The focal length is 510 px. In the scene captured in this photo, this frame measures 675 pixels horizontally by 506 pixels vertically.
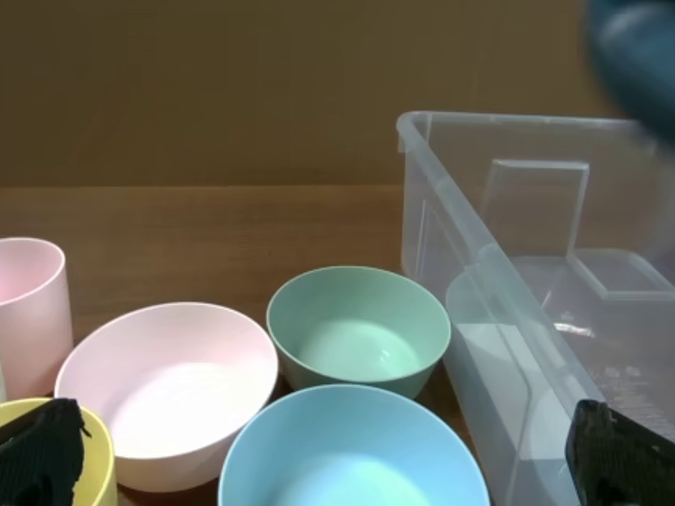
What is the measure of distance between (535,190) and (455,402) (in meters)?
0.229

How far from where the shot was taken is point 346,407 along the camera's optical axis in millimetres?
273

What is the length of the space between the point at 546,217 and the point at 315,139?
270 millimetres

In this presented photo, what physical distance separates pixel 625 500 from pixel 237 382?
0.267 meters

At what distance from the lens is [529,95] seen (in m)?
0.605

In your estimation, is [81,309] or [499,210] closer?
[81,309]

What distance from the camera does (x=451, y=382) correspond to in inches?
13.71

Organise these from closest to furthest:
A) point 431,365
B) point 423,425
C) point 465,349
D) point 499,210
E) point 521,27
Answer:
point 423,425, point 431,365, point 465,349, point 499,210, point 521,27

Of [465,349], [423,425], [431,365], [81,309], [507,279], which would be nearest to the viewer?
[507,279]

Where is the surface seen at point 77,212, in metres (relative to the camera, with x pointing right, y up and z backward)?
(-0.274, 0.043, -0.526)

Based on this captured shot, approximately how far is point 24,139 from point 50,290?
352mm

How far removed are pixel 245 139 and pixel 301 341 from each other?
0.999 ft

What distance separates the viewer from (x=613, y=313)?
0.429 metres

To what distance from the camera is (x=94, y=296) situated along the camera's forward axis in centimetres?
40.5

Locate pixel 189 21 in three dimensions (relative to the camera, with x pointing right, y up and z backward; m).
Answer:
(-0.151, 0.238, -0.509)

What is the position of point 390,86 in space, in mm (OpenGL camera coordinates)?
(60, 190, -575)

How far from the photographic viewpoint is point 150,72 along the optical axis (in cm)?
53.0

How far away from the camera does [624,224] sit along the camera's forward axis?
19.85 inches

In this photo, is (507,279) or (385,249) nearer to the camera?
(507,279)

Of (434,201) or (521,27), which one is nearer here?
(434,201)

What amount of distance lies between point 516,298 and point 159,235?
38.1cm

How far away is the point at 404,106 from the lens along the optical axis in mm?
589

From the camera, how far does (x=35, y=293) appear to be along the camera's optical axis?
0.271m
